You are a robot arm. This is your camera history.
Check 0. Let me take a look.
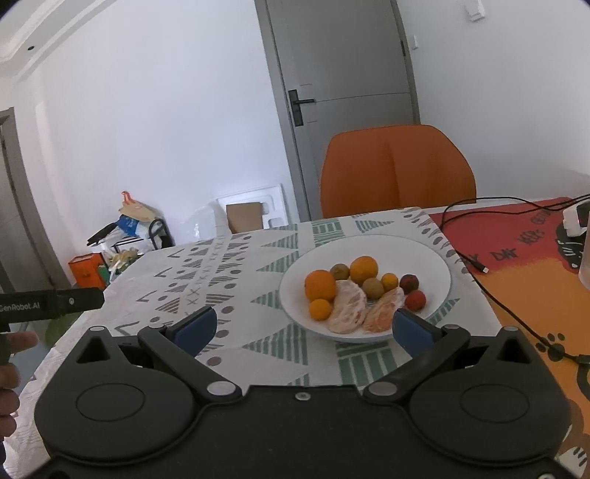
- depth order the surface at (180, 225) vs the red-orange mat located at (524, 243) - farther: surface at (180, 225)
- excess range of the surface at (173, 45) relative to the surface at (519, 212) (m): 0.90
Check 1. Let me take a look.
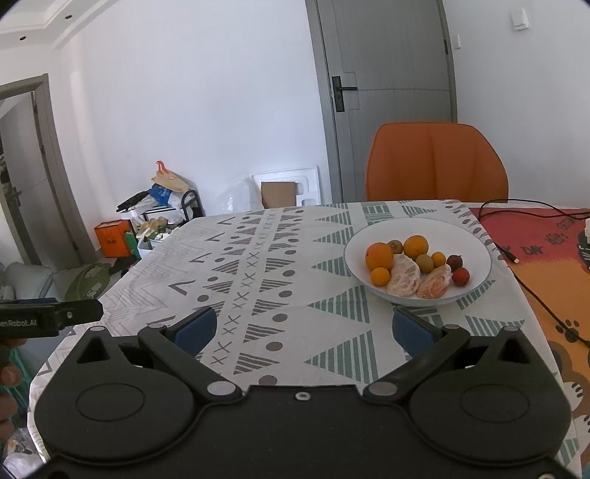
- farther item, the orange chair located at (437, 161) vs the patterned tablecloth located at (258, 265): orange chair
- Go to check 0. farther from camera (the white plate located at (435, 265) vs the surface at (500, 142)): surface at (500, 142)
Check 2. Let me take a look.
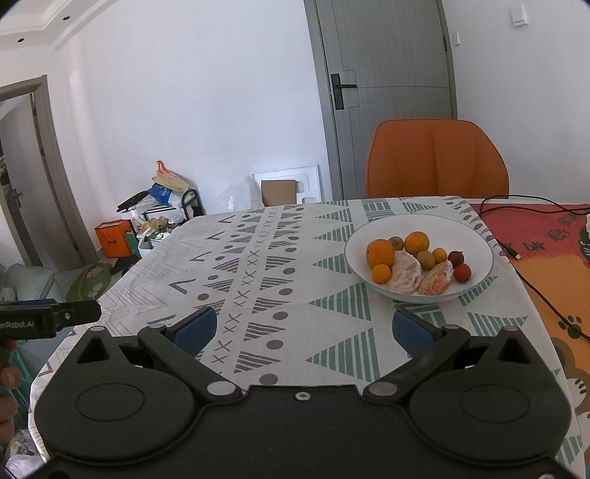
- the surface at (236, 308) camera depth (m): 0.36
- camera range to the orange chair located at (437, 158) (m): 0.78
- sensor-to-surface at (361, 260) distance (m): 0.37
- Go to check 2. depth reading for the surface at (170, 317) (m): 0.36
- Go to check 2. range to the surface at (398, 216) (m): 0.43
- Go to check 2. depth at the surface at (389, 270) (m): 0.34
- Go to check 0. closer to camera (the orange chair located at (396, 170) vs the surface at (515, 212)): surface at (515, 212)
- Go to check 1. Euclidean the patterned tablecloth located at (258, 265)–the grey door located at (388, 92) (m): 1.54
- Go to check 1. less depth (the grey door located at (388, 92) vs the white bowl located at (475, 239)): white bowl
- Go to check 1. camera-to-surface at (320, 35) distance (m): 1.34
